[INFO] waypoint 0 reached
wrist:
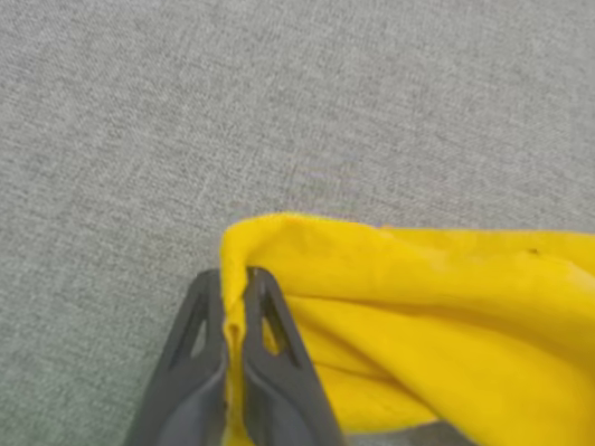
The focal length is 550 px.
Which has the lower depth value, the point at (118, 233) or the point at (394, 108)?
The point at (118, 233).
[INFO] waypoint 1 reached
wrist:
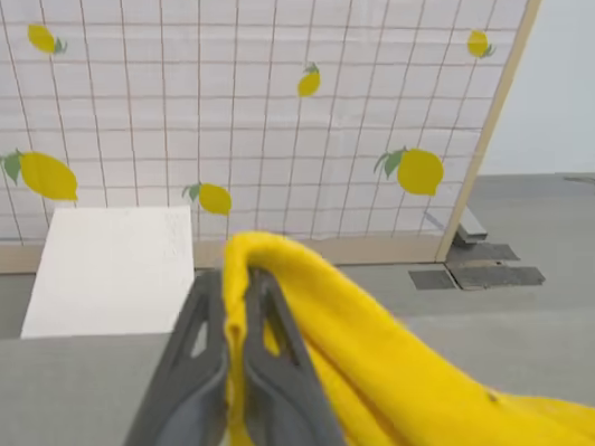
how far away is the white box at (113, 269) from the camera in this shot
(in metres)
Roughly 0.733 meters.
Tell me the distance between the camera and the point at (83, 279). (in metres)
It's 0.708 meters away.
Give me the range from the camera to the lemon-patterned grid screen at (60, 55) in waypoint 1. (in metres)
0.679 meters, roughly.
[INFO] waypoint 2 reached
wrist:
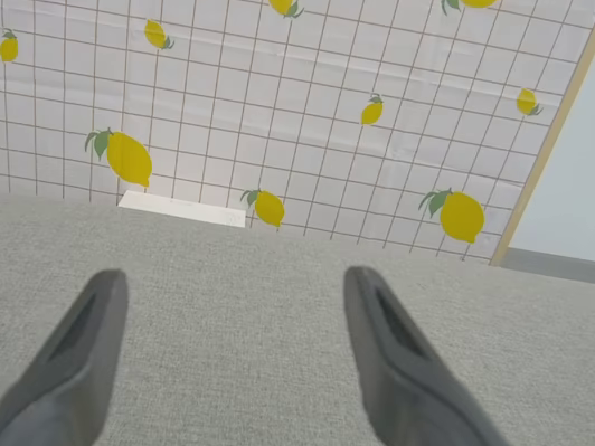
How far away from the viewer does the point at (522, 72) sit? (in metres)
About 0.900 meters.
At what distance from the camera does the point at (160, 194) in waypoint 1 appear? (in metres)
Approximately 0.841 meters.
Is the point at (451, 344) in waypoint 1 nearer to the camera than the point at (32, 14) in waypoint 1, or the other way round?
The point at (451, 344) in waypoint 1 is the nearer one.
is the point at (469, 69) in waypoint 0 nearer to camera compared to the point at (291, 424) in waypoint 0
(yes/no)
No.
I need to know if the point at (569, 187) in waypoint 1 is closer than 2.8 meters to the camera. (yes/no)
Yes.
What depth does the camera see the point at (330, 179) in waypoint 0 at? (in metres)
I'd estimate 0.142 meters.
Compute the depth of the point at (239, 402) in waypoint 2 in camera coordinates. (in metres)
Close to 0.262 meters.
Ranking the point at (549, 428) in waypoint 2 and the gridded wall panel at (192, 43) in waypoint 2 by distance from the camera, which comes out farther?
The gridded wall panel at (192, 43) in waypoint 2 lies farther out.
